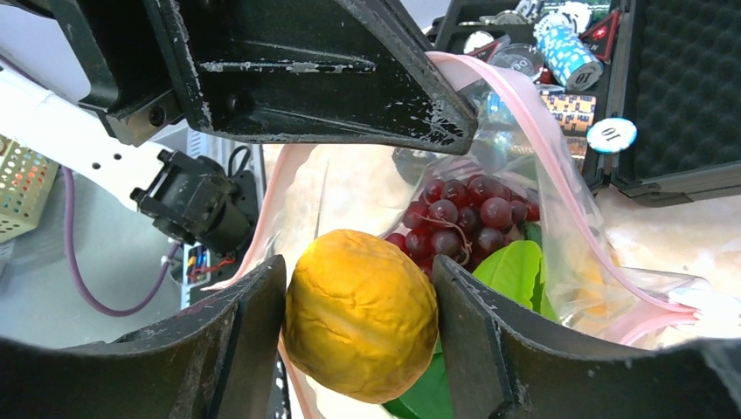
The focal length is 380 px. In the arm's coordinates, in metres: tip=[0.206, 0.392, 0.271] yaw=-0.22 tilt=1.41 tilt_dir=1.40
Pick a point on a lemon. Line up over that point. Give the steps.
Lemon: pixel (361, 303)
Spot straight below the gripper: (360, 264)
Gap right in the image ~ 0.008 m
Gap up in the image ~ -0.024 m
Image right, in the arm's axes = (cos(yaw), sin(yaw)) = (cos(-0.22), sin(-0.22)) = (0.976, -0.218)
Image up, in the arm's axes = (-sin(yaw), cos(yaw)) = (0.218, 0.976)
Move = gap right * image right + gap up * image up = 0.008 * (0.976, -0.218) + (-0.024) * (0.218, 0.976) = (0.003, -0.025) m
New position = tip + move = (0.206, 0.392) + (0.003, -0.025) = (0.209, 0.367) m
Length of the move = sqrt(0.003**2 + (-0.025)**2) = 0.025 m
Already lined up (within 0.02 m)? 0.025 >= 0.02, so no
